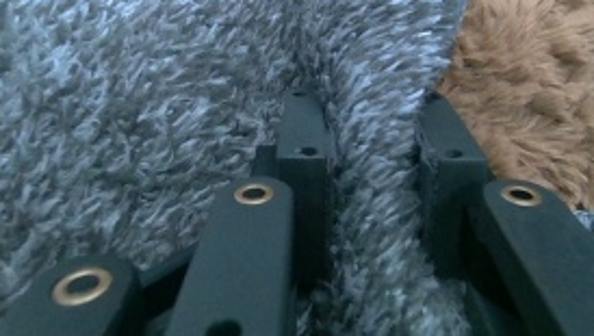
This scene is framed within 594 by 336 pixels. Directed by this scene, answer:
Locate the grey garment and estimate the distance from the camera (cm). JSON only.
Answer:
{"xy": [89, 122], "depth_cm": 11.6}

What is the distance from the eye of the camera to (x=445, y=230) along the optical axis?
0.084 m

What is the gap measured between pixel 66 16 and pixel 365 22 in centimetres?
7.8

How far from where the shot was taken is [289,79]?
120mm

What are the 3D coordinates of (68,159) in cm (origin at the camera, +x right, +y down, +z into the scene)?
(-5.3, -0.2, 11.3)

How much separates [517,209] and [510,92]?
90mm

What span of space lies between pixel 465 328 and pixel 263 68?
78 mm

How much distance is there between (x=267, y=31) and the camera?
0.123 meters

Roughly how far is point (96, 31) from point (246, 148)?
49 millimetres

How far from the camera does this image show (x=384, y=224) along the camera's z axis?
0.088 metres

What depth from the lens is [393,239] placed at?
3.44 inches

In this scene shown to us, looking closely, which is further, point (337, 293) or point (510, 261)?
point (337, 293)

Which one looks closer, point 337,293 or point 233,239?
point 233,239

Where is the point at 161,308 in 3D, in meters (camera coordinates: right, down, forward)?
(-0.021, 0.022, 0.076)

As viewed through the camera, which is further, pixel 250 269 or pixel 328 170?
pixel 328 170

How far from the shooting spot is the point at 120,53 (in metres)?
0.122

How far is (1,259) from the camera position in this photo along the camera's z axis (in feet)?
0.354

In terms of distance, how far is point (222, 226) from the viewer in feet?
0.233
